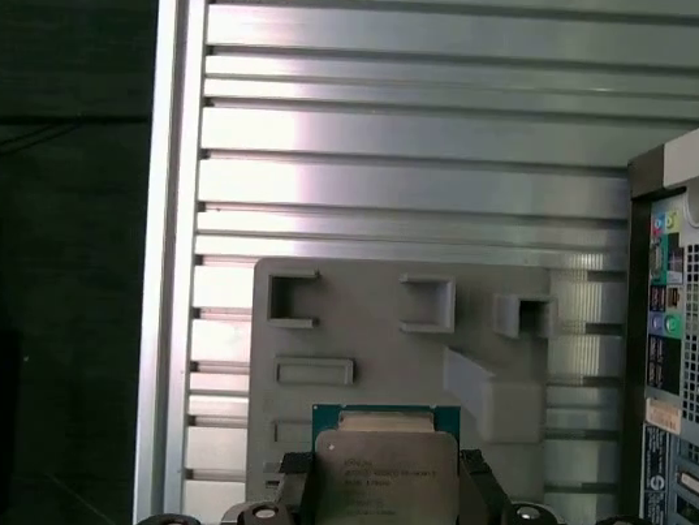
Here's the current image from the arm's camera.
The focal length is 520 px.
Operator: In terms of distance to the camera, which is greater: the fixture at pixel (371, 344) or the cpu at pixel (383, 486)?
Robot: the fixture
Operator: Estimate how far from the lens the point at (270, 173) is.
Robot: 39.0 cm
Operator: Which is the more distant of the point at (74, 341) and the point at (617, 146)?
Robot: the point at (74, 341)
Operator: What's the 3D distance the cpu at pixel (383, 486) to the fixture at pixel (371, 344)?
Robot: 22.6 cm
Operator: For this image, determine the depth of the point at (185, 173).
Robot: 39.0 cm
